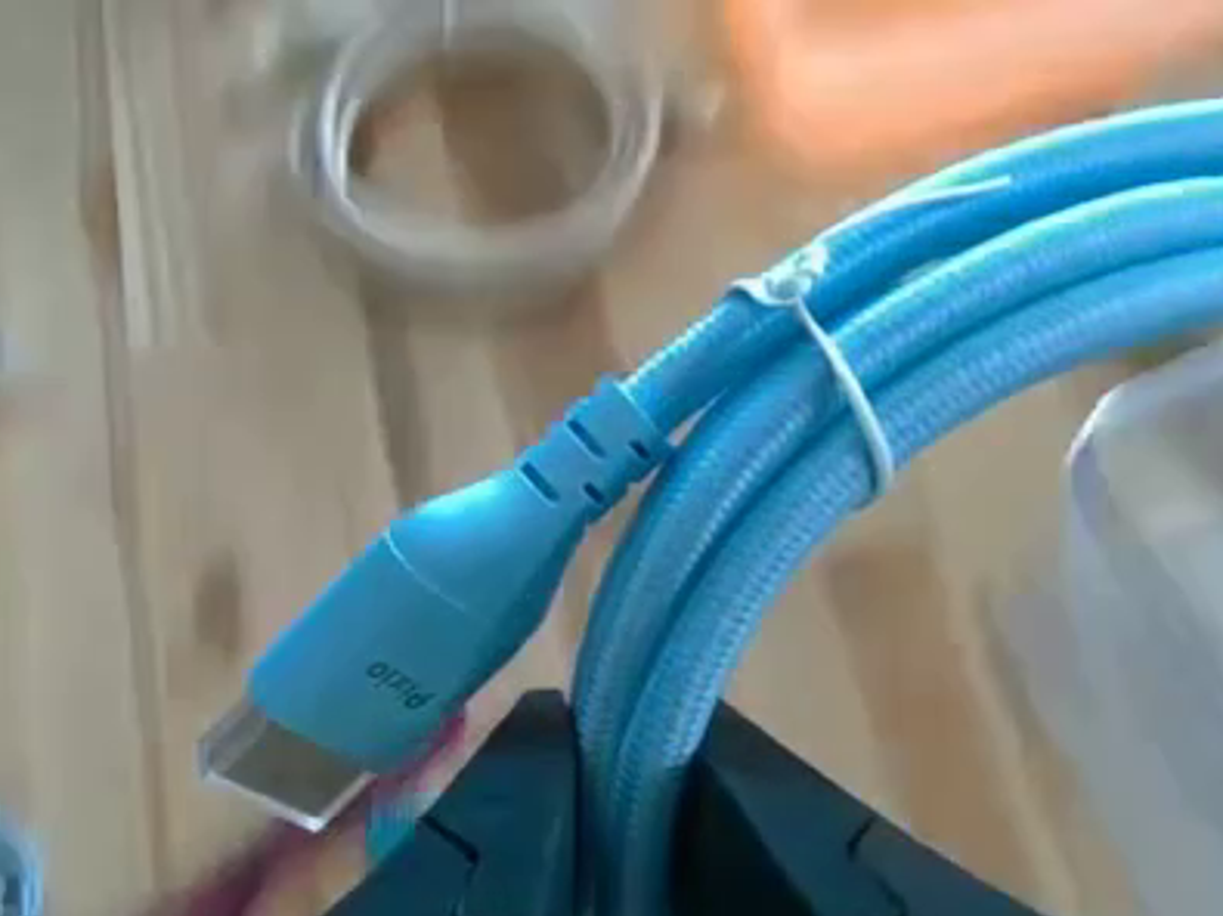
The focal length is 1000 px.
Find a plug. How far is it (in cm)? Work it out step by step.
Pixel: (428, 614)
Endpoints: (249, 795), (636, 408)
Apparent size = sqrt((636 - 249)^2 + (795 - 408)^2) = 547 px
True size: about 5.8 cm
Depth = focal length * true size / apparent size = 1000 * 5.8 / 547 = 10.6 cm
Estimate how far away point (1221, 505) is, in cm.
33.1
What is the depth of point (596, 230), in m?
0.383
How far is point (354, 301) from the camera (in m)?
0.378
